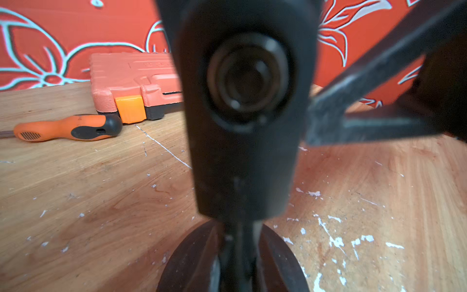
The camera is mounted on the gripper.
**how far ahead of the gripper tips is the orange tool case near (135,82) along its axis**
Around 20.5 cm.

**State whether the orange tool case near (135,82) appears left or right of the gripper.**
Left.

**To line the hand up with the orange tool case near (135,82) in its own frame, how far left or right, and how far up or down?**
Left 15.8 cm, up 4.9 cm.

